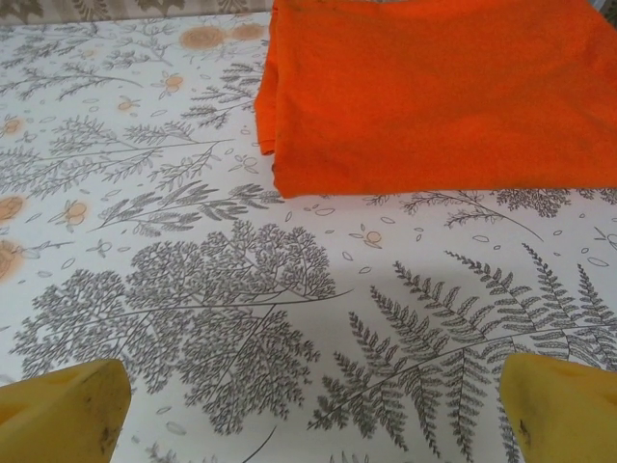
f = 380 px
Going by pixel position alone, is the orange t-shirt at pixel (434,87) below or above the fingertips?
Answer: above
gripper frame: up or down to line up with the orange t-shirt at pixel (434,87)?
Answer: up
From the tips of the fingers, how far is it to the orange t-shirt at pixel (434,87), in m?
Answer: about 0.221 metres
